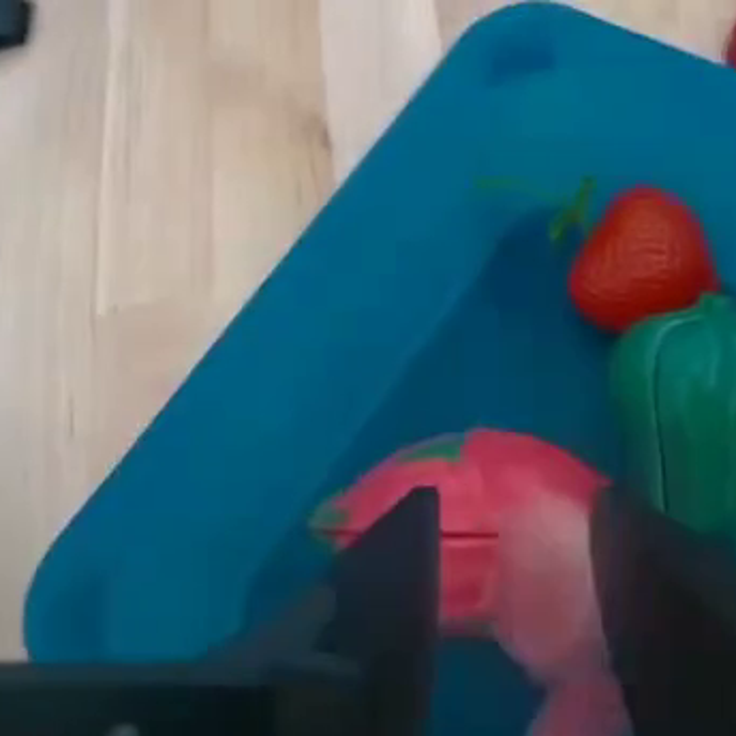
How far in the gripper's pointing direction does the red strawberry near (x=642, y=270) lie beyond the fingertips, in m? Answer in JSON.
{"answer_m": 0.078}
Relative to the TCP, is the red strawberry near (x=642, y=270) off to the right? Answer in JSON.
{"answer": true}
